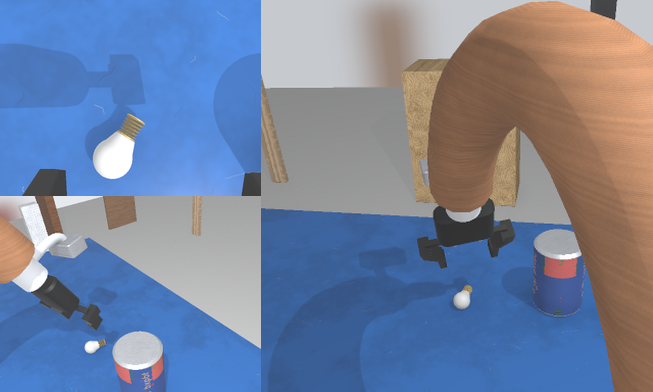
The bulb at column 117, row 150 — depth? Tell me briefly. Measured from the camera, the bulb at column 117, row 150 is 18.8 centimetres away.
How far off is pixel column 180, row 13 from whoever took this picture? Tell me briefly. From where the picture was taken, pixel column 180, row 13 is about 22.6 centimetres away.
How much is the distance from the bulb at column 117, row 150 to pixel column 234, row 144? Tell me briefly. The bulb at column 117, row 150 and pixel column 234, row 144 are 8.8 centimetres apart.
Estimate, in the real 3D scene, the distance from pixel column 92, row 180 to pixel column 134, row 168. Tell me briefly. Going straight from pixel column 92, row 180 to pixel column 134, row 168 covers 3.0 centimetres.
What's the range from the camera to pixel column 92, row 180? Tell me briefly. Relative to the camera, pixel column 92, row 180 sits at a depth of 20.8 centimetres.
